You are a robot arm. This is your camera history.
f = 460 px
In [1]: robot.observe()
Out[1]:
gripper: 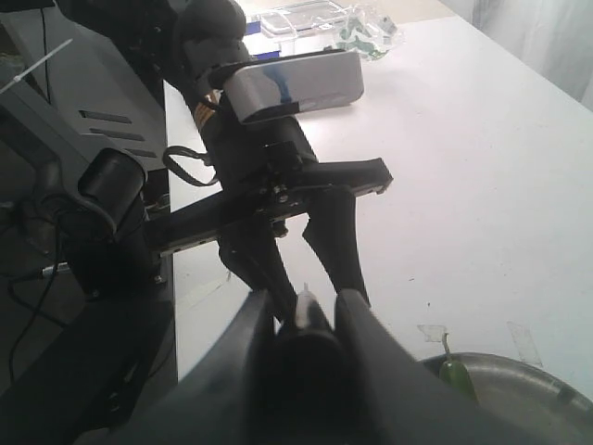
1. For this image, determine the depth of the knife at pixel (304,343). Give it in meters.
0.087 metres
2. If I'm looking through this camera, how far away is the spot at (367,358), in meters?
0.081 metres
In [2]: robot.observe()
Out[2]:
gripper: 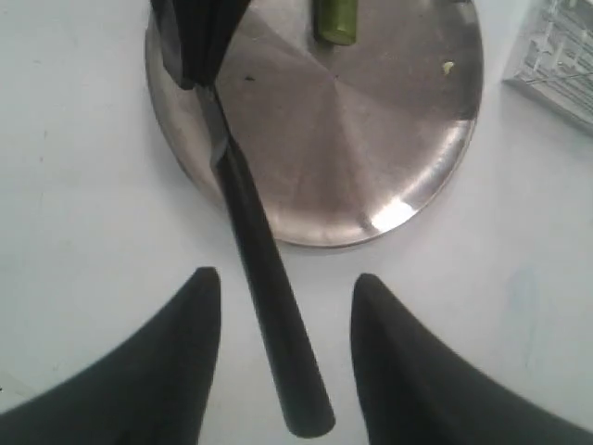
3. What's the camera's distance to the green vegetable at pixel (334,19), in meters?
0.307 metres
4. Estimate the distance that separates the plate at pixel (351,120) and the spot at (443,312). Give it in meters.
0.191 metres
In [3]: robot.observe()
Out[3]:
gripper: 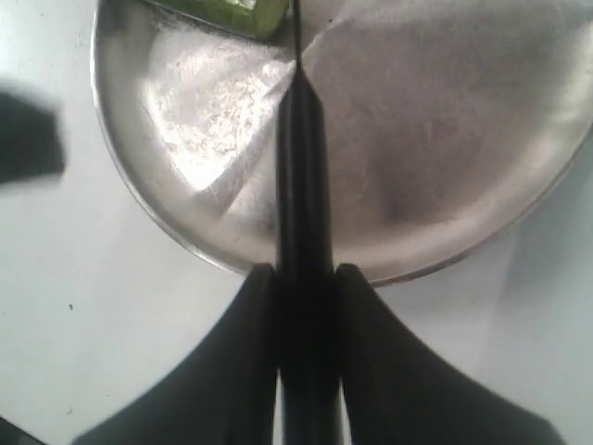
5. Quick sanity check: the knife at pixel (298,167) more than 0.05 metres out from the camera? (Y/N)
Y
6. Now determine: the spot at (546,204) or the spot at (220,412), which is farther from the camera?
The spot at (546,204)
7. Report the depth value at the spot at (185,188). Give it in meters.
0.240 metres
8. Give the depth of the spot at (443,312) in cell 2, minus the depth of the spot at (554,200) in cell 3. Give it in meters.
0.200 metres
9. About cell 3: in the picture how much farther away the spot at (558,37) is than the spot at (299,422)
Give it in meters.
0.094 metres
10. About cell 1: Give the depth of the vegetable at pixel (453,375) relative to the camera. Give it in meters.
0.419 metres
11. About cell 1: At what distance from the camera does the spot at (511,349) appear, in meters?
0.507 metres
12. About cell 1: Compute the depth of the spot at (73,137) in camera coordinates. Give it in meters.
0.507 metres
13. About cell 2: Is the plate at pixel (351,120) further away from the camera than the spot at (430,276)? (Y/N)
N
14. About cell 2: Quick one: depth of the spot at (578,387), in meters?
0.468 metres
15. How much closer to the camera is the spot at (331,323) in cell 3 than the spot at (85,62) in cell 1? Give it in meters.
1.381 metres
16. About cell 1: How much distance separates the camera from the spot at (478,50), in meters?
1.118 metres
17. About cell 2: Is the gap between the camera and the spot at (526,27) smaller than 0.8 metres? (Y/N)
Y
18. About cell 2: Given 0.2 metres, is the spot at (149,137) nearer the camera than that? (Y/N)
N
